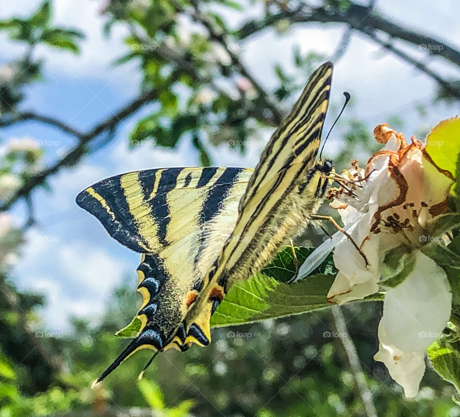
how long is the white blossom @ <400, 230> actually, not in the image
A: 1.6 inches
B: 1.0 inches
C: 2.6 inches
A

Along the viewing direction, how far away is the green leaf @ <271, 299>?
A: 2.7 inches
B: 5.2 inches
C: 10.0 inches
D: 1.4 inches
B

